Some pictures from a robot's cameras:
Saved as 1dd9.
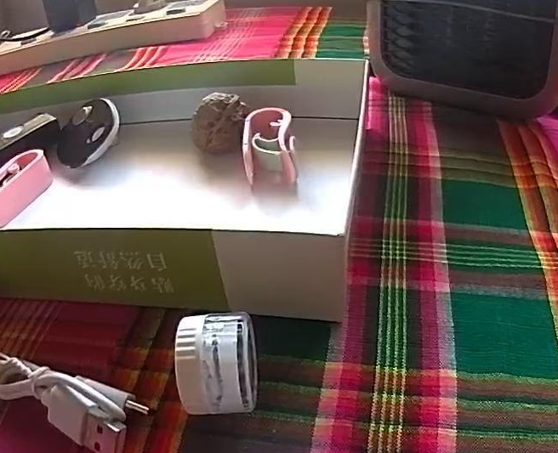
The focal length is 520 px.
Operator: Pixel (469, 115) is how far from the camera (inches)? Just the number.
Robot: 11.1
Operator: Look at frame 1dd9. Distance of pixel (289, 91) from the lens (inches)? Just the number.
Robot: 10.6
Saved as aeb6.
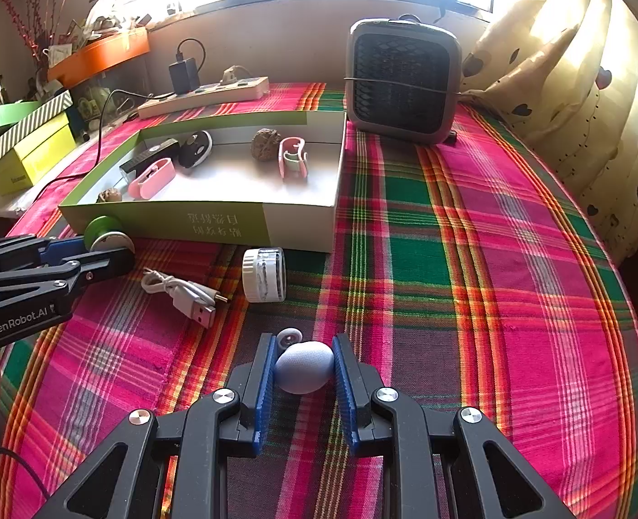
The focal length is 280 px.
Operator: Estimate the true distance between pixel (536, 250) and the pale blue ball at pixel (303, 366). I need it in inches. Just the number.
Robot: 7.7
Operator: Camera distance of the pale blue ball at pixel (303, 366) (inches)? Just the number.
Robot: 3.9
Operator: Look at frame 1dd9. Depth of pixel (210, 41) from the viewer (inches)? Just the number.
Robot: 17.4
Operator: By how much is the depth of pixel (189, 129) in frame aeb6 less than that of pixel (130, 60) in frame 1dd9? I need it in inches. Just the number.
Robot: 6.7
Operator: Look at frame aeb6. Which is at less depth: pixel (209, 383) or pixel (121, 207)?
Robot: pixel (209, 383)
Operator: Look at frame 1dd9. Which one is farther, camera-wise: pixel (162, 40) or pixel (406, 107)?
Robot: pixel (162, 40)
